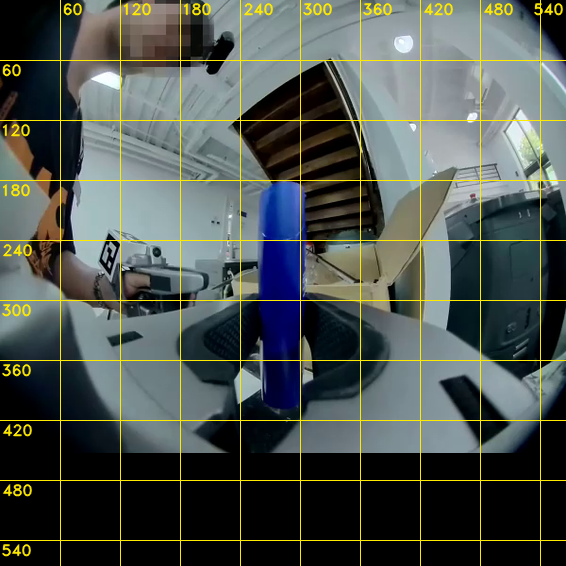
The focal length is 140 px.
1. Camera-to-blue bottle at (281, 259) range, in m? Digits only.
0.08
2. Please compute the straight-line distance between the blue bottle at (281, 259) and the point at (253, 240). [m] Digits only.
3.18
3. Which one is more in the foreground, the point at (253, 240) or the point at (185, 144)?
point at (185, 144)
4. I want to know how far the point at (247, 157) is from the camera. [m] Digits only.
2.03
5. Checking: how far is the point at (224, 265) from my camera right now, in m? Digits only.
0.87
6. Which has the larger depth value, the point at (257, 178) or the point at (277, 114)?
point at (257, 178)
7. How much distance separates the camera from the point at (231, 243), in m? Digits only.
2.74
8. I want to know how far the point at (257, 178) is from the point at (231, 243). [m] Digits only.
1.37
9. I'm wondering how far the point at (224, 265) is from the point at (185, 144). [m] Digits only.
2.18
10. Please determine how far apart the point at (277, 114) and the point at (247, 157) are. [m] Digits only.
0.86
